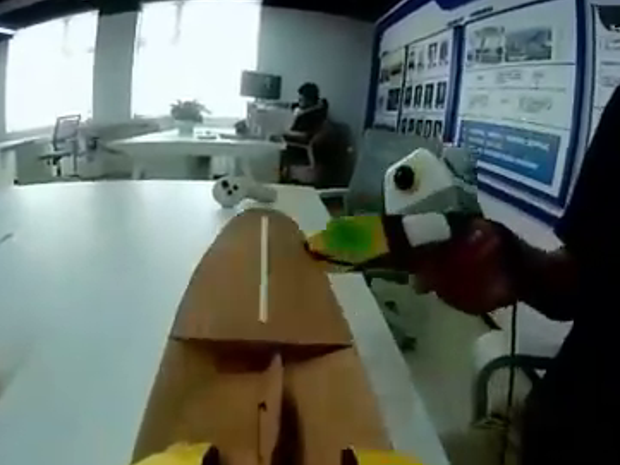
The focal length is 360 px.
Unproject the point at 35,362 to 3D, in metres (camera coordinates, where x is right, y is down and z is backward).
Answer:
(-0.226, 0.100, -0.221)

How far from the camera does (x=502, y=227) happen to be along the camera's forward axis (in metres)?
0.273

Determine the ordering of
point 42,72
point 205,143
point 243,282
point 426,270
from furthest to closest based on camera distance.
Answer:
point 42,72, point 205,143, point 426,270, point 243,282

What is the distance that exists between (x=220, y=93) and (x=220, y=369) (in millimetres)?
4307

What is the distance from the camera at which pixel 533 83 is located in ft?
4.643

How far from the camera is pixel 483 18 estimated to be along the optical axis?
174.4 cm

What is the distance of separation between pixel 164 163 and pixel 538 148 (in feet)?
7.990

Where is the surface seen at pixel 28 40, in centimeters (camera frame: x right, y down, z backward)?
(-359.1, -281.9, -326.3)

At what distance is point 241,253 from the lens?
199mm

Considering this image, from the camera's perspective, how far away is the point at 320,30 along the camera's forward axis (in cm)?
385.5

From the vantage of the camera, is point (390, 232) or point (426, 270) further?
point (426, 270)

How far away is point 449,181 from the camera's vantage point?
0.917ft

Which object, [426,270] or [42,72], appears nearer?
[426,270]

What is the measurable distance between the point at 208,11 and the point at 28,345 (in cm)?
447.9

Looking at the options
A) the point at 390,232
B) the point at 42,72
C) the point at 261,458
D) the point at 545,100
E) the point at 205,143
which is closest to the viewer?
the point at 261,458

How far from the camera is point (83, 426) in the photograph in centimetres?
17.8

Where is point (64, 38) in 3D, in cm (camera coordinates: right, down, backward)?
(-300.6, -268.6, -340.2)

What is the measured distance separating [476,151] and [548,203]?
71.6 centimetres

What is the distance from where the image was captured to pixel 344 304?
15.20 inches

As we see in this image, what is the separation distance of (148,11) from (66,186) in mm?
3947

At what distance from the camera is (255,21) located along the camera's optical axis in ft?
12.333

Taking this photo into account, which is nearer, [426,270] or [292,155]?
[426,270]

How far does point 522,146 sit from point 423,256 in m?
1.698
